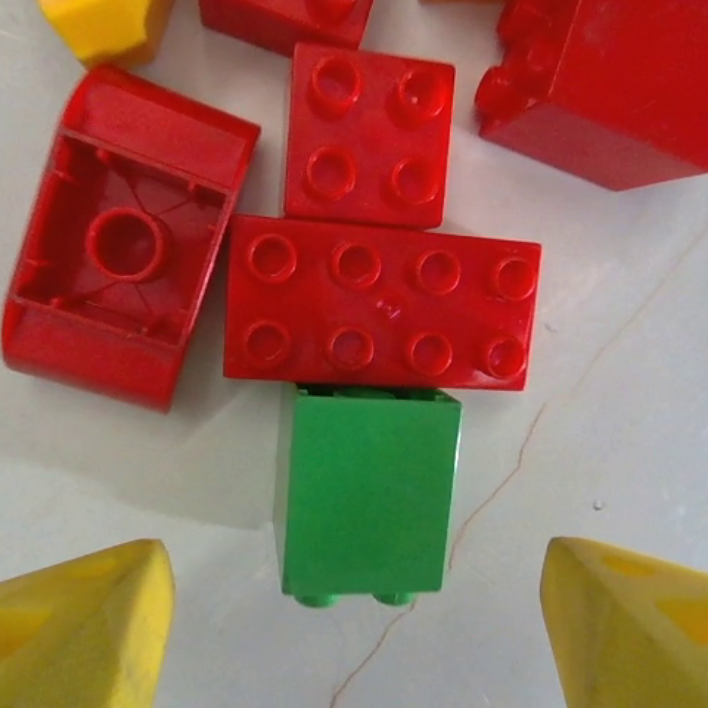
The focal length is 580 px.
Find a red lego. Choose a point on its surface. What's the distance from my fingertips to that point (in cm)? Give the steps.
Where the fingertips would meet: pixel (357, 569), depth: about 9.4 cm
Red lego: pixel (148, 162), depth: about 9.9 cm
Forward = object depth - fingertip depth = 9.9 - 9.4 = 0.5 cm
Right of the fingertips: about -3.6 cm
Down from the fingertips: about -6.8 cm
Straight-line distance = sqrt(forward^2 + right^2 + down^2) = sqrt(0.5^2 + (-3.6)^2 + (-6.8)^2) = 7.7 cm
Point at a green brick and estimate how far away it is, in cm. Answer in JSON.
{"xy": [368, 456], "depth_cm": 10.6}
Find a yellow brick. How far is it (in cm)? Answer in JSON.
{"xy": [118, 33], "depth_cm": 10.4}
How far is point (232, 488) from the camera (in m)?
0.134
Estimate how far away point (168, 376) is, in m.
0.109
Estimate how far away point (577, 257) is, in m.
0.141
